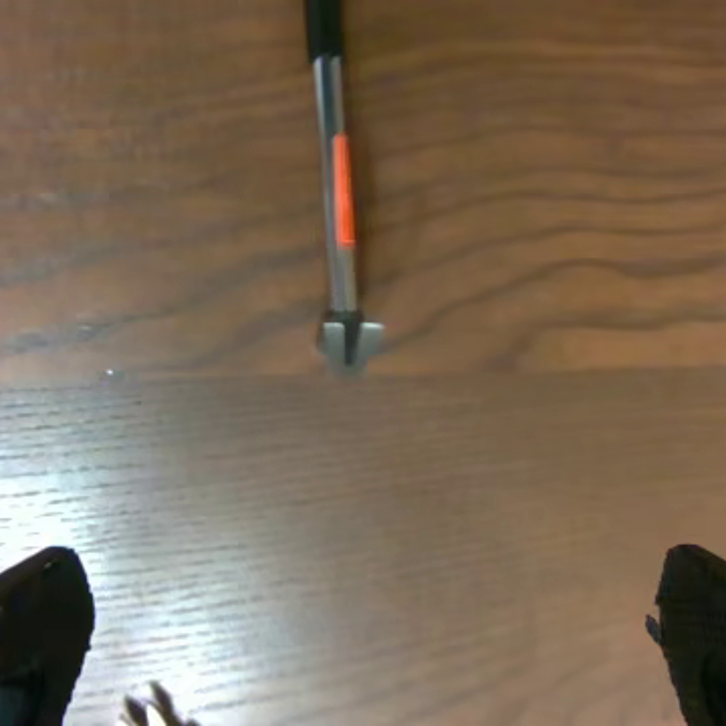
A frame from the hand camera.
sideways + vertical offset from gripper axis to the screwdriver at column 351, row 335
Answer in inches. 0.2 left / 0.8 down
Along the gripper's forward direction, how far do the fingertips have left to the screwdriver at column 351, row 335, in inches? 5.9
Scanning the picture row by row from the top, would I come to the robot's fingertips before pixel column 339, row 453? no
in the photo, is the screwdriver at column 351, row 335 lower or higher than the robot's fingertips higher
